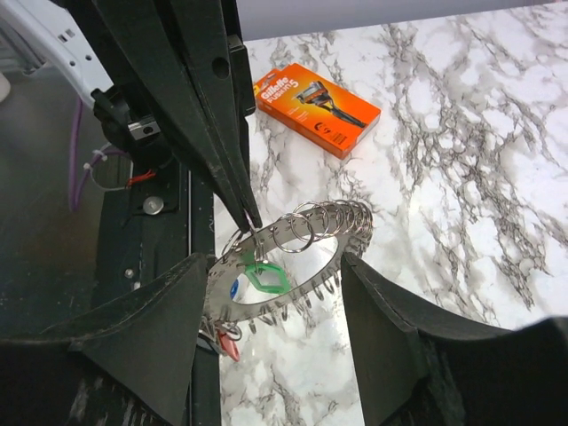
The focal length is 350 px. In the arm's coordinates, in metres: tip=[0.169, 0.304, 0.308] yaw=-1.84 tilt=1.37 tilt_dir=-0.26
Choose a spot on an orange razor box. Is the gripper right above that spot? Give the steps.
Orange razor box: pixel (312, 106)
Where the gripper would land: (288, 351)
Gap right in the image ≈ 0.041 m
Gap up in the image ≈ 0.358 m
Image right, in the arm's axes = (cos(yaw), sin(yaw)) = (cos(-1.84), sin(-1.84)) = (-0.266, -0.964)
Image up, in the arm's axes = (-sin(yaw), cos(yaw)) = (0.964, -0.266)
Move = gap right * image right + gap up * image up = 0.041 * (-0.266, -0.964) + 0.358 * (0.964, -0.266) = (0.334, -0.135) m
Target = tip + move = (0.169, 0.304) + (0.334, -0.135) = (0.503, 0.169) m
Length of the move = sqrt(0.334^2 + (-0.135)^2) = 0.360 m
Lined up (within 0.02 m)? 0.360 >= 0.02, so no
